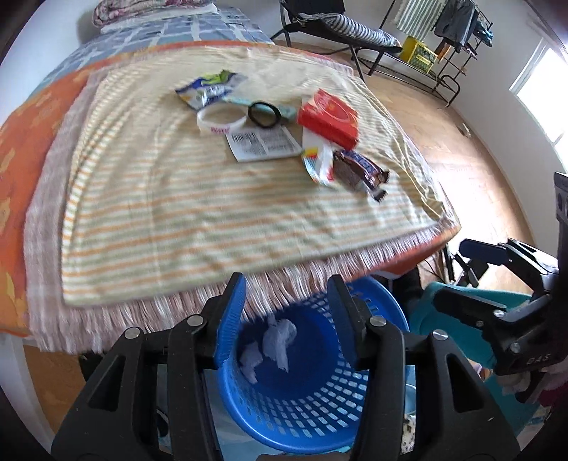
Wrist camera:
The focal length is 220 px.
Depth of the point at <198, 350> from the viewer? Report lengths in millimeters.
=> 62 mm or so.
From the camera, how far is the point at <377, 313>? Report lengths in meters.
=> I'd estimate 0.281 m.
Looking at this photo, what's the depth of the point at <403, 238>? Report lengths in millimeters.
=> Around 254 mm.
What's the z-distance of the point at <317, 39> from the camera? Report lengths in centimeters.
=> About 142.2 cm from the camera.
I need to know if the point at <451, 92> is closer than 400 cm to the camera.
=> yes
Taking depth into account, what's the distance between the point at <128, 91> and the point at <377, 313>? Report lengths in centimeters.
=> Straight line: 52.1 cm.
